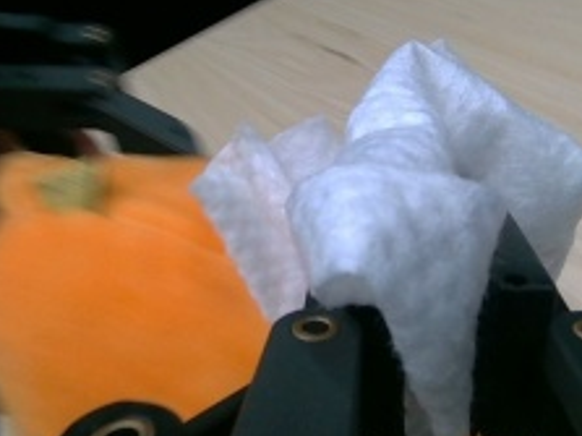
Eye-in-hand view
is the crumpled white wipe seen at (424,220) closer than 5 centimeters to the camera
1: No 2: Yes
1
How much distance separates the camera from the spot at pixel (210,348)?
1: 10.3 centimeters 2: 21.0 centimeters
1
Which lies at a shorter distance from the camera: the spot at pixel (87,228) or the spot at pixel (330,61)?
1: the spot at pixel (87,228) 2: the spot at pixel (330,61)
1
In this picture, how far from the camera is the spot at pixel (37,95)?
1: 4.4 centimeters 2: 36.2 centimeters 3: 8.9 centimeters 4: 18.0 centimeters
4
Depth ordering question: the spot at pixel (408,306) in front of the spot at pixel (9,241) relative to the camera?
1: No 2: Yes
2
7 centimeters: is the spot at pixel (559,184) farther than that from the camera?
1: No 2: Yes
2
